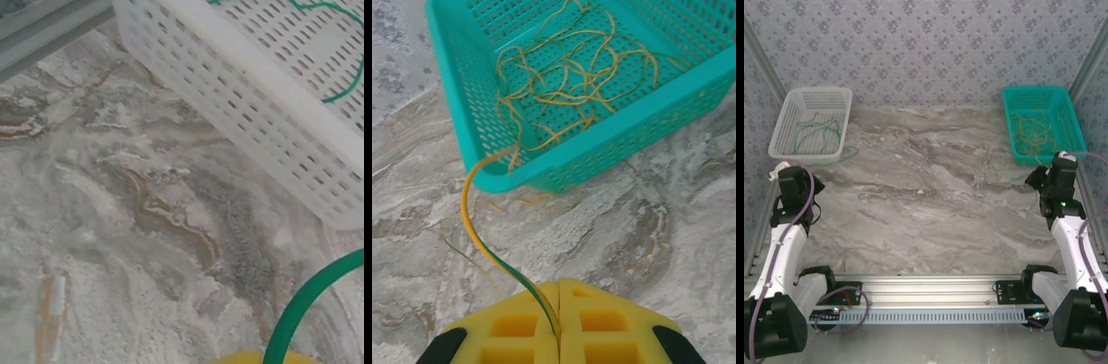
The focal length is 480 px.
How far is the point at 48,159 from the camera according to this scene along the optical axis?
0.276 meters

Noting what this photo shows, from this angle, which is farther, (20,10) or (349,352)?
(20,10)

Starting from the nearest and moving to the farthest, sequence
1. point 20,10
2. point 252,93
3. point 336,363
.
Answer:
point 252,93 → point 336,363 → point 20,10

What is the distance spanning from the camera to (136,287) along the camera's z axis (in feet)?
0.834

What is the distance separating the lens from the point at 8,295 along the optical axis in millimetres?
239

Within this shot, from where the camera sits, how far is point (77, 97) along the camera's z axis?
11.76 inches

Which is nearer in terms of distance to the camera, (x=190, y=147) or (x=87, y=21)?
(x=190, y=147)

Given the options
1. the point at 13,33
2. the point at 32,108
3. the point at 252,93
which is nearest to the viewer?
the point at 252,93

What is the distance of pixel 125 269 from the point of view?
0.258 m

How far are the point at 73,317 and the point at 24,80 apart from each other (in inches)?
5.55

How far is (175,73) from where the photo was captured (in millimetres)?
283

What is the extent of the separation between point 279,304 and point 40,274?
5.07 inches

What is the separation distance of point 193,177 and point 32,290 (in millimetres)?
109

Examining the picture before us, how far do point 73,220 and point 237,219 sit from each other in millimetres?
93

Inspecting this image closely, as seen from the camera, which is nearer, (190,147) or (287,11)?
(190,147)

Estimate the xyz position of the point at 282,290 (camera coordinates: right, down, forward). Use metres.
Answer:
(0.059, 0.063, 0.274)

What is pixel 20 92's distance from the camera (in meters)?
0.290

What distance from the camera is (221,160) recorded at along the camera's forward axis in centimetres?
30.4

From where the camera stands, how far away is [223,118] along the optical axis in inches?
11.03

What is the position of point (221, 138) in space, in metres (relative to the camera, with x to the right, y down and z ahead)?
(0.026, -0.028, 0.312)

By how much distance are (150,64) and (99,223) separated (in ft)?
0.343

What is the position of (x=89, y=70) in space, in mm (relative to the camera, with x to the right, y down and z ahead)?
(-56, -69, 310)

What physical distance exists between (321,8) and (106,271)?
0.279m
